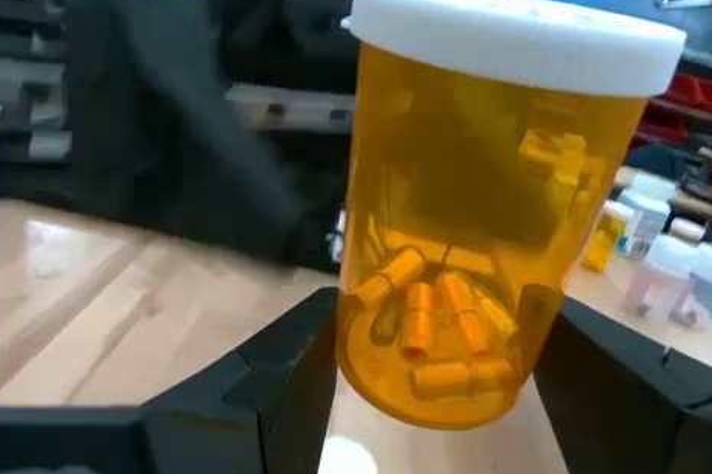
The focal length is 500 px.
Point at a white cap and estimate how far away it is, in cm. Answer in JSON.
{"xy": [538, 42], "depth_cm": 5.6}
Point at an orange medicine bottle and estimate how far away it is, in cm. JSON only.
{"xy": [508, 83], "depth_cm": 5.9}
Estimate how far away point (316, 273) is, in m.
0.616
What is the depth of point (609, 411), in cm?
7.2
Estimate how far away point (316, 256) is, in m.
0.615
